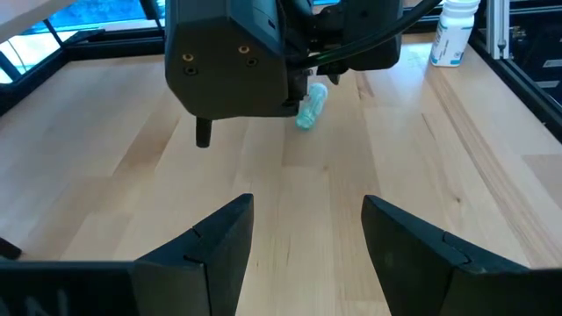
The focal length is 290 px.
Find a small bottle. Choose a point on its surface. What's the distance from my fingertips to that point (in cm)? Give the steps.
Where the fingertips would meet: at (309, 210), depth ≈ 11.0 cm
Small bottle: at (455, 25), depth ≈ 36.1 cm
Forward = object depth - fingertip depth = 36.1 - 11.0 = 25.1 cm
Right of the fingertips ≈ 21.0 cm
Down from the fingertips ≈ -19.3 cm
Straight-line distance = √(forward² + right² + down²) = √(25.1² + 21.0² + (-19.3)²) = 38.0 cm
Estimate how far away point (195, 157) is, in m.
0.32
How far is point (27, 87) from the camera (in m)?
0.46
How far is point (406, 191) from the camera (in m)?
0.26
